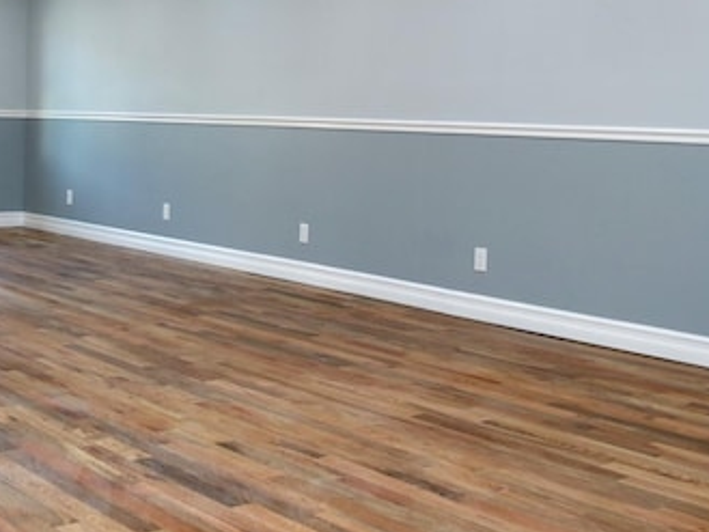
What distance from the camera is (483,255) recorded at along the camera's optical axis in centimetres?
592

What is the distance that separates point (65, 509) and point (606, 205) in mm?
3435

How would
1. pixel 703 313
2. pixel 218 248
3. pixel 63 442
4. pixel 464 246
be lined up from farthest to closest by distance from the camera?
1. pixel 218 248
2. pixel 464 246
3. pixel 703 313
4. pixel 63 442

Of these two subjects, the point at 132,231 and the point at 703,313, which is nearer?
the point at 703,313

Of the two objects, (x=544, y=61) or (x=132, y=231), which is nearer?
(x=544, y=61)

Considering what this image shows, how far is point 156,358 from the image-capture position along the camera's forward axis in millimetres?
4683

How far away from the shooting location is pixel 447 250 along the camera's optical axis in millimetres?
6087

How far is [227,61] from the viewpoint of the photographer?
7468 mm

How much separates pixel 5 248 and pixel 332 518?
231 inches

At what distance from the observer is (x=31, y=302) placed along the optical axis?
587 centimetres

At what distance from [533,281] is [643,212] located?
0.73m

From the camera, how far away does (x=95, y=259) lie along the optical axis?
764cm

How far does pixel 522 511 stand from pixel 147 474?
1.14m

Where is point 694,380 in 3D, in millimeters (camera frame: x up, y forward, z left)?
(-505, 4825, -1515)

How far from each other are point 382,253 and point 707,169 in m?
2.08

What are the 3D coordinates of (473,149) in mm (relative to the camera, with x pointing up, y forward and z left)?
(674, 5937, -675)

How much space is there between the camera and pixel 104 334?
5112 millimetres

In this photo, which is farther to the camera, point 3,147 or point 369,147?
point 3,147

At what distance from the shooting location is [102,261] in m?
7.55

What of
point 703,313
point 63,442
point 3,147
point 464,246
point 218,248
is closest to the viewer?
point 63,442

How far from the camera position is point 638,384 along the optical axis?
4697mm

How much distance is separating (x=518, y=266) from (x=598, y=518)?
277 cm

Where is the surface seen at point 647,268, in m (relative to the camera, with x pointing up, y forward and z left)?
(0.00, 5.26, -1.44)
